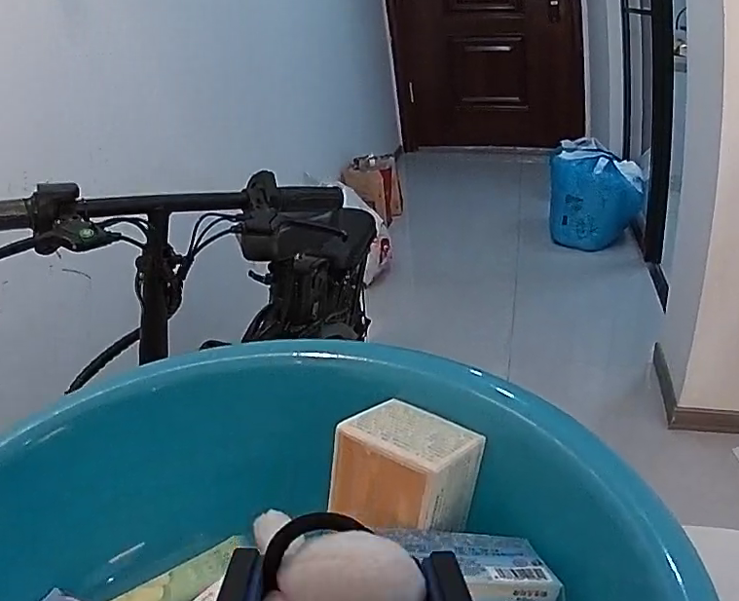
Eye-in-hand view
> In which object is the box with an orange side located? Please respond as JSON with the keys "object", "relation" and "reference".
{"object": "box with an orange side", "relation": "in", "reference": "teal basin"}
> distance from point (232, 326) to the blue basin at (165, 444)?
4.8 ft.
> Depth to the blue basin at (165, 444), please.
0.9 ft.
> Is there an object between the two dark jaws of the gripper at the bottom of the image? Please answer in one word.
Yes
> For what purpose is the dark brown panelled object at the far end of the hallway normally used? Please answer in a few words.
Entering and leaving the home
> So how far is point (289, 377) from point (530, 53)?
12.1 ft.
